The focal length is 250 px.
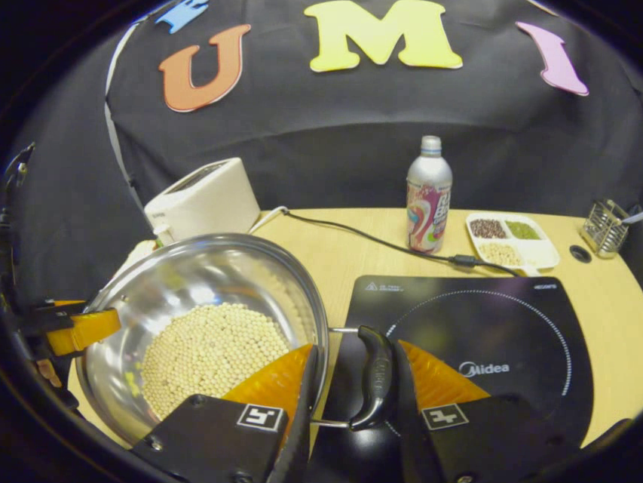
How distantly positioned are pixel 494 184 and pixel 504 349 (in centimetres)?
51.1

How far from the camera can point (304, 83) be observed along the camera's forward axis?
0.458 meters

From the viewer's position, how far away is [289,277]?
7.65 inches

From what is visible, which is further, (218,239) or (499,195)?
(499,195)

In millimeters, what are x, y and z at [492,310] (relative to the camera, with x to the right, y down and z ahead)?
(170, 78, 188)

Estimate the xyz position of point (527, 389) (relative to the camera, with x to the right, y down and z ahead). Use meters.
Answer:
(0.171, 0.143, 0.107)

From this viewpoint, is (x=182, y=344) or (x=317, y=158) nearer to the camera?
(x=182, y=344)

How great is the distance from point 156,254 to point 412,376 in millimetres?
286

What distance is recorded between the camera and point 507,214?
383 mm

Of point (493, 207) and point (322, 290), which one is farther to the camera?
point (493, 207)

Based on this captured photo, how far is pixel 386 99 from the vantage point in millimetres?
445

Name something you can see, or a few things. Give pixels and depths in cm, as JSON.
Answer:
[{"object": "induction cooktop", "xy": [492, 337], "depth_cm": 16.4}]

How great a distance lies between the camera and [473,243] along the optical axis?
337mm

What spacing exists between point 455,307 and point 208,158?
0.673 m

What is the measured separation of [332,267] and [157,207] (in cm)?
32.0

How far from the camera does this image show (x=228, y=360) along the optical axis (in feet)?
0.596

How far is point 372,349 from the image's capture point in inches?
4.49

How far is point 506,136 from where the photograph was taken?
393mm
